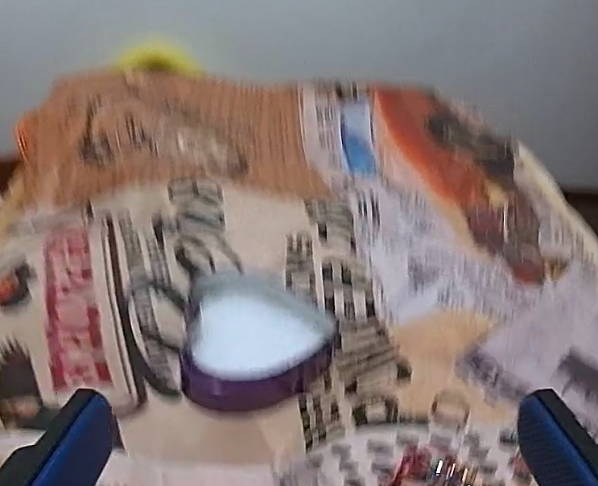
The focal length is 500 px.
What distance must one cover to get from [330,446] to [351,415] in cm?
2.6

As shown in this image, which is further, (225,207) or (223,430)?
(225,207)

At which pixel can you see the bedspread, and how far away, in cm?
(556,317), 40.3 cm

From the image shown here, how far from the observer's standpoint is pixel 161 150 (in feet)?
1.926

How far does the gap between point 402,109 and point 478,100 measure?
3.239ft

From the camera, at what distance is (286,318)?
0.330 metres

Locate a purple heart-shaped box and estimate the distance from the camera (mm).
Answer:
(257, 343), 305 mm

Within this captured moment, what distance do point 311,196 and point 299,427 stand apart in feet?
1.059

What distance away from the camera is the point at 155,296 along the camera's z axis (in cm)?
34.5

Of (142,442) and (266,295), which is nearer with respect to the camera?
(142,442)

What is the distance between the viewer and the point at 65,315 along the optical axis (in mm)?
297

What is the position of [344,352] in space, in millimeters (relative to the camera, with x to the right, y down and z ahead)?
(31, 76, 339)

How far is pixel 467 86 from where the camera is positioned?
1591 millimetres

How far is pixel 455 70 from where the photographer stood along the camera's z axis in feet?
5.074

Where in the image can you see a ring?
(449, 406)

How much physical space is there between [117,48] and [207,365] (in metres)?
1.284

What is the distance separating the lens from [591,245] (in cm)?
60.5

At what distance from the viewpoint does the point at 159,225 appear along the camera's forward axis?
0.433m

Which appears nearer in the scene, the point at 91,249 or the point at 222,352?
the point at 222,352

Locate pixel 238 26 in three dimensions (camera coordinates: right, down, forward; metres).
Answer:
(-0.178, -0.630, 1.337)
